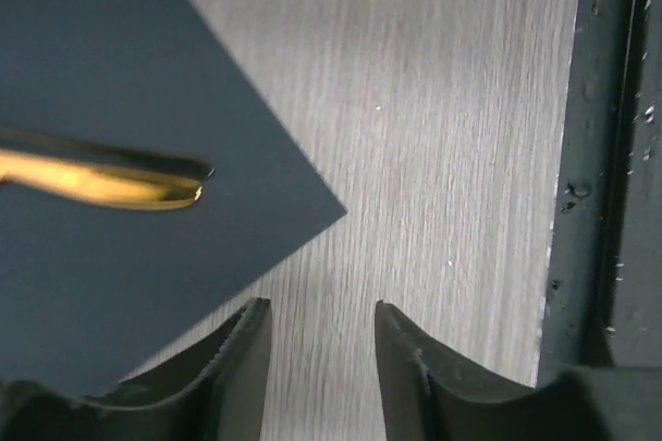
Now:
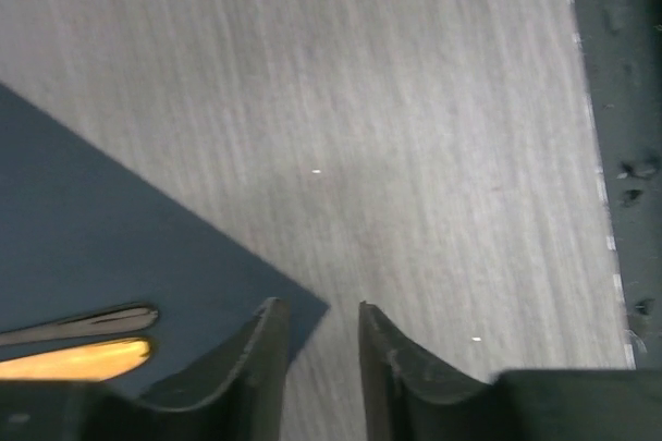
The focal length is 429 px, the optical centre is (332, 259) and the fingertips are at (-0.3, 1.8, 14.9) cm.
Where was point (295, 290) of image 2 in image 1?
[326, 191]
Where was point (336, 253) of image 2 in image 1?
[373, 169]
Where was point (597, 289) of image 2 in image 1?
[534, 253]
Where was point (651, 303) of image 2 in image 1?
[561, 283]
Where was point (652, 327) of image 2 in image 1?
[557, 299]
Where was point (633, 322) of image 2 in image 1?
[548, 290]
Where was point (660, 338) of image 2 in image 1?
[561, 308]
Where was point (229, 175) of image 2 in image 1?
[314, 86]
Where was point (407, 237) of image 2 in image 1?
[425, 175]
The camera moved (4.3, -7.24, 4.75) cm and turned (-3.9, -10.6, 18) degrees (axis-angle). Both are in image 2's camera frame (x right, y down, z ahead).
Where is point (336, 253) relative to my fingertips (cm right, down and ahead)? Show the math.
Match in image 1: (373, 169)
Lens distortion: small
Without the rotation = (373, 169) rotated by (3.9, 10.6, -18) degrees = (419, 114)
Disparity in y = 114 - 253 = -139 px
Pixels from centre = 114 - 259 = -145 px
Depth = (focal length * move down - pixels from centre * move ahead) / disparity = (429 * (-7.24) - (-145) * 4.75) / (-139) = (-3105.96 - (-688.75)) / (-139) = -2417.21 / (-139) = 17.4 cm
Right of the camera = (x - centre x) * depth / focal length = (336 - 332) * 17.4 / 429 = 0.2 cm
Down from the camera = (y - centre y) * depth / focal length = (253 - 259) * 17.4 / 429 = -0.2 cm
Offset = (right, down, depth) - fingertips = (0.2, -0.2, 17.4) - (-0.3, 1.8, 14.9) = (0.5, -2.0, 2.5) cm
Would the fingertips close on that exact spot? no
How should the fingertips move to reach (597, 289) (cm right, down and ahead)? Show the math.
Match in image 1: (534, 253)
Lens distortion: small
Without the rotation = (534, 253) rotated by (3.9, 10.6, -18) degrees = (624, 138)
Disparity in y = 138 - 289 = -151 px
Pixels from centre = 138 - 259 = -121 px
Depth = (focal length * move down - pixels from centre * move ahead) / disparity = (429 * (-7.24) - (-121) * 4.75) / (-151) = (-3105.96 - (-574.75)) / (-151) = -2531.21 / (-151) = 16.8 cm
Right of the camera = (x - centre x) * depth / focal length = (597 - 332) * 16.8 / 429 = 10.4 cm
Down from the camera = (y - centre y) * depth / focal length = (289 - 259) * 16.8 / 429 = 1.2 cm
Offset = (right, down, depth) - fingertips = (10.4, 1.2, 16.8) - (-0.3, 1.8, 14.9) = (10.7, -0.6, 1.9) cm
Would the fingertips close on that exact spot? no
